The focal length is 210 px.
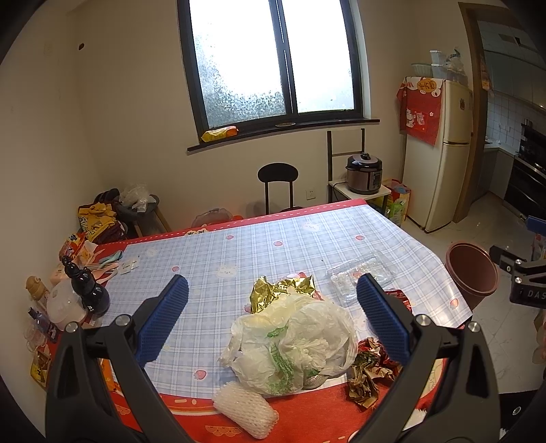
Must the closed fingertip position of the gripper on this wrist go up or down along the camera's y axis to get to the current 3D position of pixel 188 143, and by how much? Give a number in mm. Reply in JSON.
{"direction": "up", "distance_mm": 540}

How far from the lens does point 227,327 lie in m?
0.44

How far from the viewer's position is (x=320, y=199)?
180.0cm

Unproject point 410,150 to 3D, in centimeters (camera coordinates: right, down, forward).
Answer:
(123.3, -60.8, 152.3)

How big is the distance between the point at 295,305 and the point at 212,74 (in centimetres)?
148.8

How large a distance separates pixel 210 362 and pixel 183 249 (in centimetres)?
44.6

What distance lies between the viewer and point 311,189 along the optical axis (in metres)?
1.72

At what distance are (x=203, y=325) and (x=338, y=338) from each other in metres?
0.32

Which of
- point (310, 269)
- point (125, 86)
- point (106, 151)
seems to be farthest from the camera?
point (106, 151)

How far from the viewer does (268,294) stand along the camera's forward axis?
403 mm

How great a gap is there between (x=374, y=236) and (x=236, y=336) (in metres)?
0.53

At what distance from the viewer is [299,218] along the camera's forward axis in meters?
0.78

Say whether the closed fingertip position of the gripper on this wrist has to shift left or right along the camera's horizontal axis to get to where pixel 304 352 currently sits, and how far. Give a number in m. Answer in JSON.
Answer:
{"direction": "right", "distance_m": 0.051}

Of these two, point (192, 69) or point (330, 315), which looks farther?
point (192, 69)

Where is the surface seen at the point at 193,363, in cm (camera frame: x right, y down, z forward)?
(-17.8, 32.4, 36.2)

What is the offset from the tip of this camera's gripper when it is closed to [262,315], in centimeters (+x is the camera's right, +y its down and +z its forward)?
(-1.8, 12.4, 18.9)

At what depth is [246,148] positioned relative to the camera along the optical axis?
1.40 meters

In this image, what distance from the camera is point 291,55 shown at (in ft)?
4.01

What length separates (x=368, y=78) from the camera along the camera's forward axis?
134.0cm

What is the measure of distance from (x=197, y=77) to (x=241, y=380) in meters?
1.56

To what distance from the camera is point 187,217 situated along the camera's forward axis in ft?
4.97

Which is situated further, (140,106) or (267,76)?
(267,76)

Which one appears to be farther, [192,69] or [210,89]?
[210,89]

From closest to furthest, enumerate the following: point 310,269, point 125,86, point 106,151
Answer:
point 310,269, point 125,86, point 106,151

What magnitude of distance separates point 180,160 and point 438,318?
5.075 ft

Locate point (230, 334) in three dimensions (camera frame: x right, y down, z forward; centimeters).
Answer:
(-9.9, 26.8, 42.7)

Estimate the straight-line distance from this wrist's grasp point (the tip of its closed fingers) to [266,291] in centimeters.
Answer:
29.9
